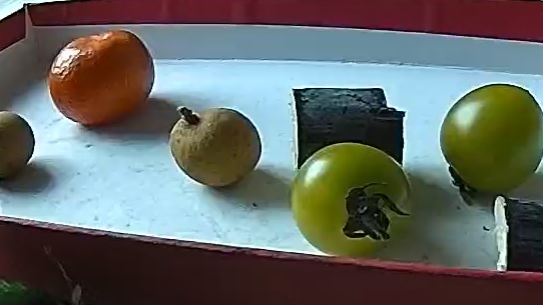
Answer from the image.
<question>In image coordinates where y increases downward, which object has the bigger y value: the green fruit at (350, 193) or the small brown fruit at (216, 147)?</question>
<answer>the green fruit</answer>
<question>Counting objects from the left edge of the photo, would the small brown fruit at (216, 147) be counted before the green fruit at (350, 193)?</question>
<answer>yes</answer>
